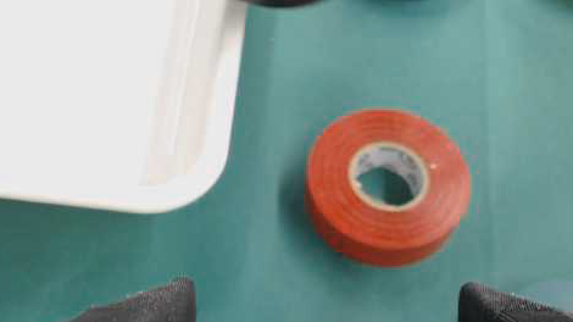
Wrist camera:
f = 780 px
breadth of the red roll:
7.2 cm
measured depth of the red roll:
32.7 cm
